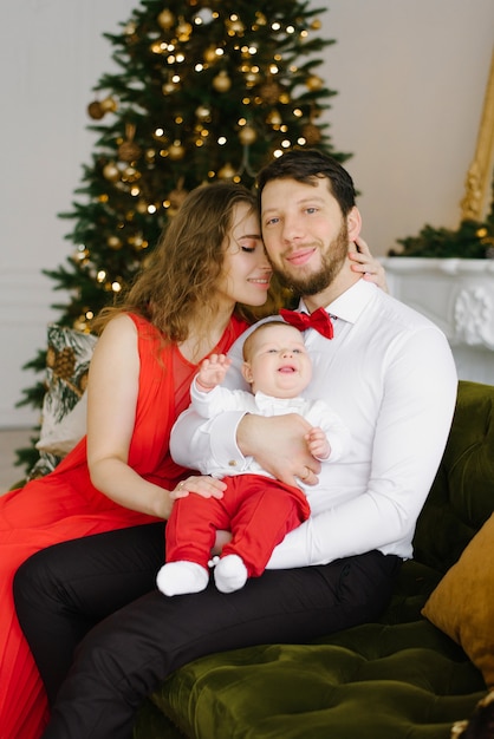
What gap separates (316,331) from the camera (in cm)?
210

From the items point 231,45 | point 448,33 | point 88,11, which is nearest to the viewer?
point 231,45

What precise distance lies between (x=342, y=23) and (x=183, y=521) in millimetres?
4952

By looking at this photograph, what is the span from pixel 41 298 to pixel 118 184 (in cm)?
281

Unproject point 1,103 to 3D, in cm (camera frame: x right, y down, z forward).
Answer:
(-187, -203, 639)

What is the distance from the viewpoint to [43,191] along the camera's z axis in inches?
258

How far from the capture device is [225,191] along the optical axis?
2.36 meters

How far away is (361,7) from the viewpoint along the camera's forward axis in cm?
563

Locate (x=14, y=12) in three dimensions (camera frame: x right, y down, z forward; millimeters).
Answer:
(-1753, -2699, 6340)

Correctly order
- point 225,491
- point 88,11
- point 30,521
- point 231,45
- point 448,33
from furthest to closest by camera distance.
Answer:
point 88,11 > point 448,33 > point 231,45 > point 30,521 > point 225,491

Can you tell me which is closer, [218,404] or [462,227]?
[218,404]

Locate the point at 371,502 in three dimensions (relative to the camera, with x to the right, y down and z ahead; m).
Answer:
(0.26, 0.28, 1.77)

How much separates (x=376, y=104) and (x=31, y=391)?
3033 mm

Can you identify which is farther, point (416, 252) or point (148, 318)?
point (416, 252)

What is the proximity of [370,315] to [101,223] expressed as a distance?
2295 millimetres

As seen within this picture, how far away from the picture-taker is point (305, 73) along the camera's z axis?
155 inches

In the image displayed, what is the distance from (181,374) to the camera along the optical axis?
228cm

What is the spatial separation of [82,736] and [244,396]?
2.77 ft

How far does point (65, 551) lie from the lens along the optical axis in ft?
6.27

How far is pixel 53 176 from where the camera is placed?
6574mm

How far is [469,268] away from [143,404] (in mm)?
1995

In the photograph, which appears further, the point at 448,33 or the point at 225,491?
the point at 448,33

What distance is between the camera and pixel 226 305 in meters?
2.39
